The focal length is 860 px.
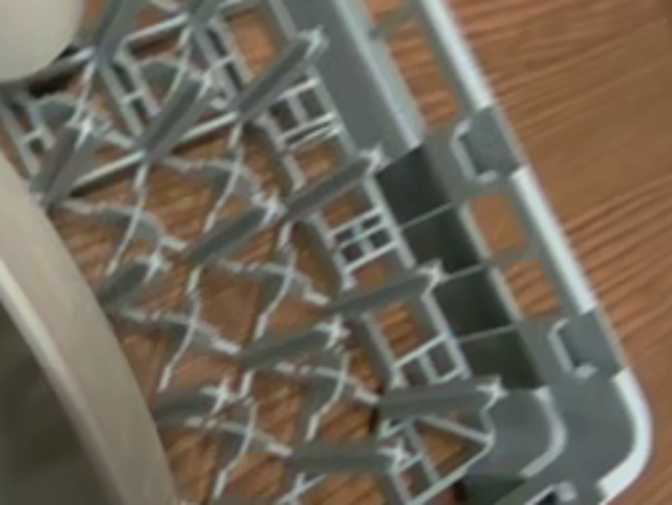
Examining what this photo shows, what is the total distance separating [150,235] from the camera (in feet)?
1.252

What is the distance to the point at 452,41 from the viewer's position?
1.232ft

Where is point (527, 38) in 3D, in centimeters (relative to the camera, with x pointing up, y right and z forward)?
(12.3, 10.8, 54.2)

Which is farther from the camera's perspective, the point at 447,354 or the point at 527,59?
the point at 527,59

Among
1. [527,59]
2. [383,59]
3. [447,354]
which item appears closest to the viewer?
[383,59]

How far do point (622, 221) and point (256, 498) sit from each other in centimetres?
28.9

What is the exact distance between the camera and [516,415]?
42.8 centimetres

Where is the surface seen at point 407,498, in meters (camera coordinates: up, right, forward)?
(-0.118, 0.033, 0.415)

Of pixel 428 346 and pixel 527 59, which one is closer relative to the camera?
pixel 428 346

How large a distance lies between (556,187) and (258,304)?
0.211m

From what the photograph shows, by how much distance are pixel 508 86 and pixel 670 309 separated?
0.546 ft

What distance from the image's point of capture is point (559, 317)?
1.285 feet

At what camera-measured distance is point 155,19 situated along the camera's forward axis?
0.412m

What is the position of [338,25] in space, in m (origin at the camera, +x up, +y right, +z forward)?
(0.104, -0.001, 0.413)

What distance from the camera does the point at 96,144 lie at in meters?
0.377

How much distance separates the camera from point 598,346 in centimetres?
38.7

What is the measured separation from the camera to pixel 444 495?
16.95 inches

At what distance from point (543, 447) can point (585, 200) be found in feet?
0.585

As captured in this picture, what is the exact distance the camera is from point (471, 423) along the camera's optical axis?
0.447m

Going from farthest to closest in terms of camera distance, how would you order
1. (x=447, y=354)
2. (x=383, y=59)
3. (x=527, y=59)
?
(x=527, y=59) → (x=447, y=354) → (x=383, y=59)

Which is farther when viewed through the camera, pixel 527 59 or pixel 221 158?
pixel 527 59

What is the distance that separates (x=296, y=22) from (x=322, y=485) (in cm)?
22.5

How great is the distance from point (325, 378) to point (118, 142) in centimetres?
14.2
